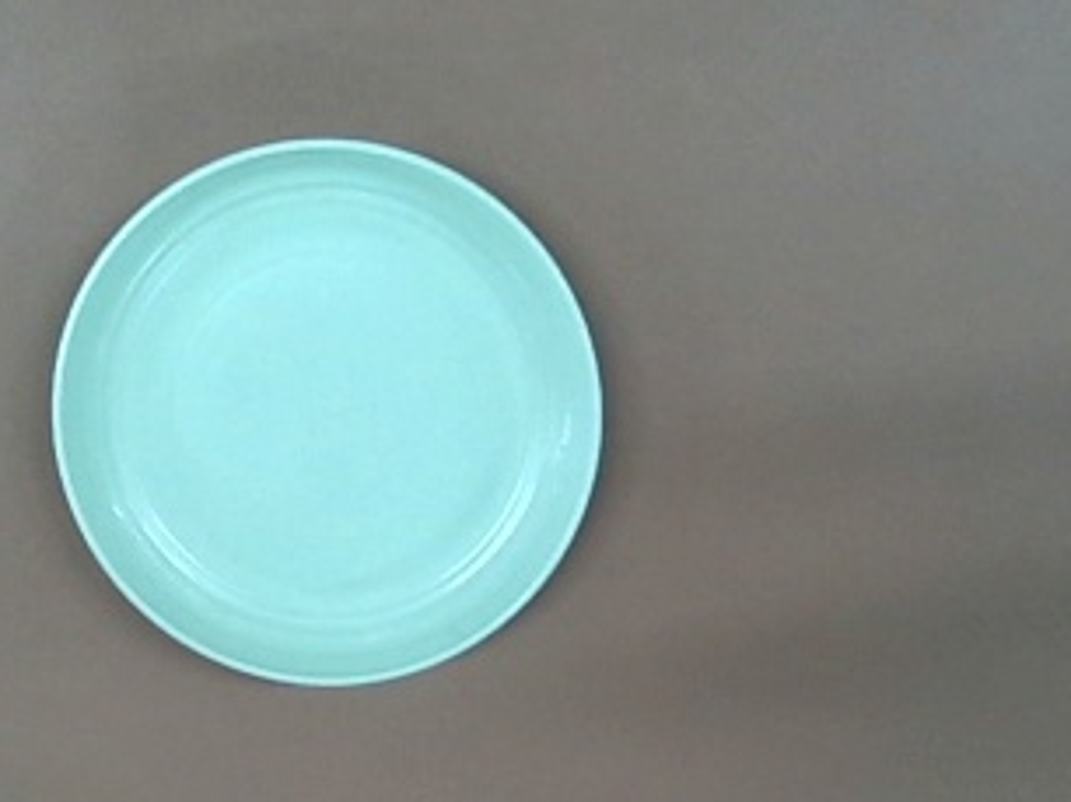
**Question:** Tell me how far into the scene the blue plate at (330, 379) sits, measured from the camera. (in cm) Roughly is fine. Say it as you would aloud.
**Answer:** fifty-one centimetres

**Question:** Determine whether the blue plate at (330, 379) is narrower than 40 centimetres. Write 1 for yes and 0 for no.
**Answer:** 1

